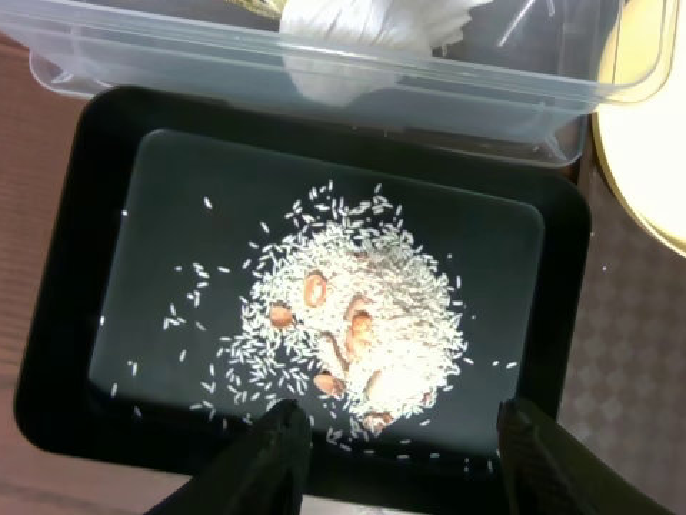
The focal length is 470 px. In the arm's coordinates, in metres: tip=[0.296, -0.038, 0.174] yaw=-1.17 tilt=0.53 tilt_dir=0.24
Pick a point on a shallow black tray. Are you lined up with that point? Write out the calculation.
Shallow black tray: pixel (75, 422)
Spot straight below the gripper: (368, 335)
Gap right in the image ≈ -0.159 m
Gap up in the image ≈ -0.047 m
Image right, in the arm's axes = (cos(yaw), sin(yaw)) = (cos(-1.17), sin(-1.17)) = (0.390, -0.921)
Image up, in the arm's axes = (-sin(yaw), cos(yaw)) = (0.921, 0.390)
Move = gap right × image right + gap up × image up = -0.159 × (0.390, -0.921) + (-0.047) × (0.921, 0.390) = (-0.105, 0.128) m
Target = tip + move = (0.296, -0.038) + (-0.105, 0.128) = (0.191, 0.090) m
Distance to move = √((-0.105)² + 0.128²) = 0.166 m
Lined up (within 0.02 m)? 0.166 ≥ 0.02, so no
